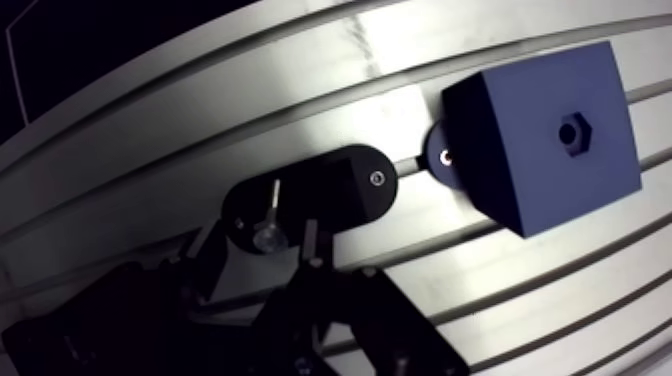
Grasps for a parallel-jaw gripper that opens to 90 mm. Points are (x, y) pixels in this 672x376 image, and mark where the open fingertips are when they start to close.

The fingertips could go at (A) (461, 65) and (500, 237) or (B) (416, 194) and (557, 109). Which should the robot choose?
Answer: A

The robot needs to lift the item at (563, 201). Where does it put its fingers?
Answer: [[475, 60], [503, 236]]

